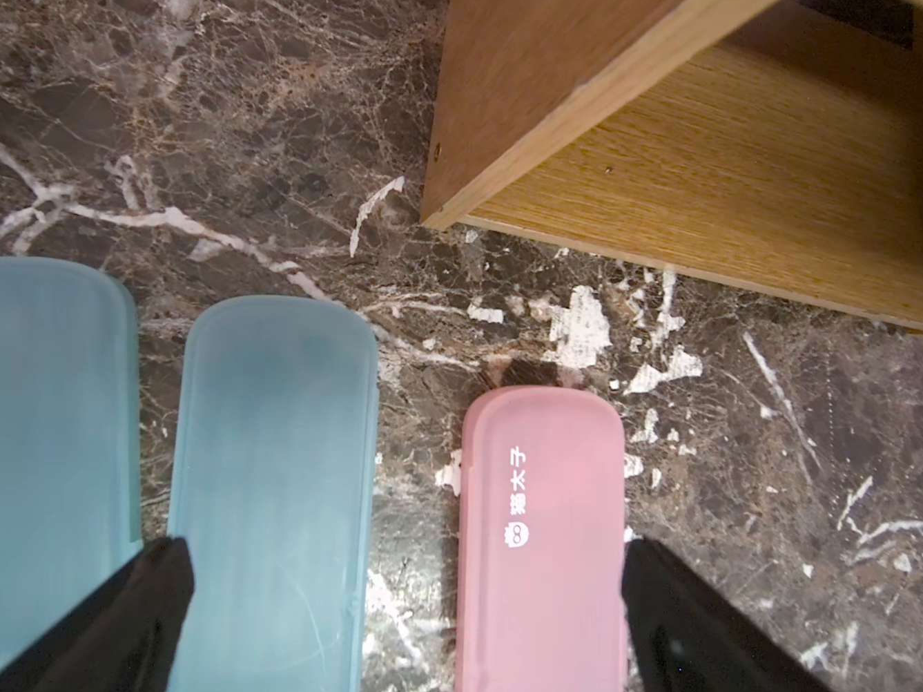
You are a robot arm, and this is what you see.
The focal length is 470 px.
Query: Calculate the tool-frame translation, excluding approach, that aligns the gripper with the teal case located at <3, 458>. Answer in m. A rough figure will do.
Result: 0.14 left and 0.03 down
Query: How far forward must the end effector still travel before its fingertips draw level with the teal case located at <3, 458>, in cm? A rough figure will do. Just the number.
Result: 6
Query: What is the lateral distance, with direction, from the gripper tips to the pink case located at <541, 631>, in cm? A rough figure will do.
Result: 6 right
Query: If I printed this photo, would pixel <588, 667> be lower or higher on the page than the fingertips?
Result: Lower.
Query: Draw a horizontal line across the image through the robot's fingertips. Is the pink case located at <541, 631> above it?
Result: No.
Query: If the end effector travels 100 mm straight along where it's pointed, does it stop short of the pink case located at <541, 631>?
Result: No.
